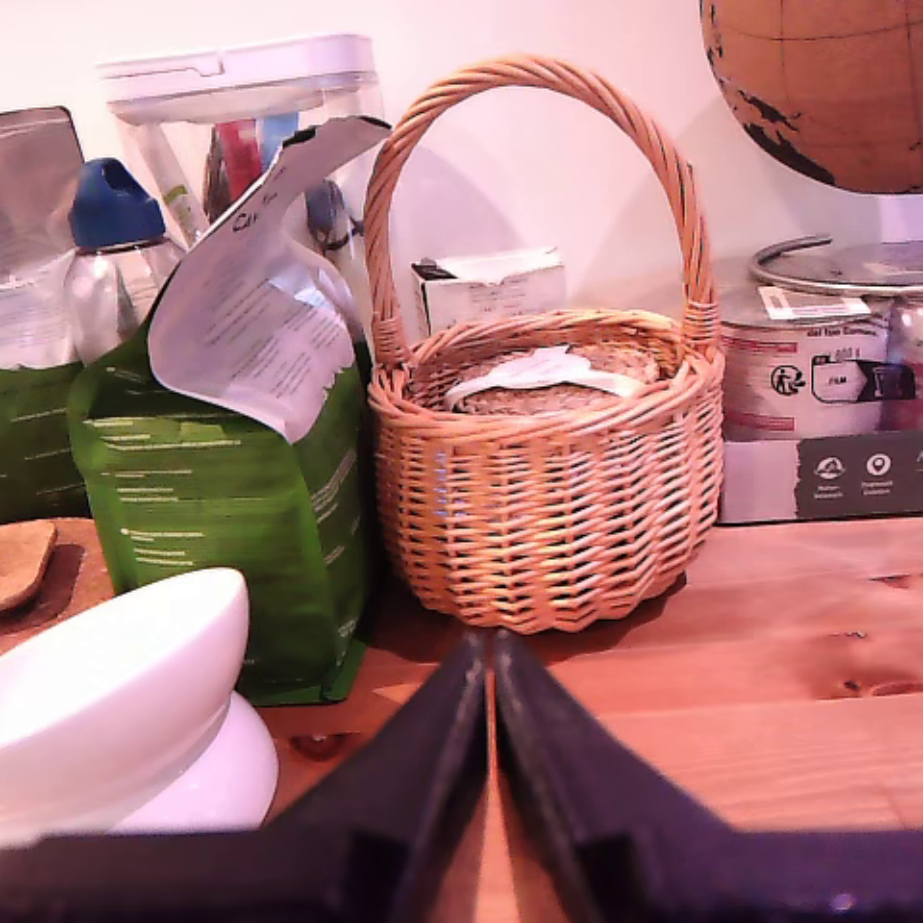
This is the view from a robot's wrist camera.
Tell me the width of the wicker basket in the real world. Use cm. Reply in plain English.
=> It measures about 18.6 cm.
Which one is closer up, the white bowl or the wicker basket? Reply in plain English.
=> It's the white bowl.
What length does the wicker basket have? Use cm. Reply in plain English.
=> It's about 26.1 cm long.
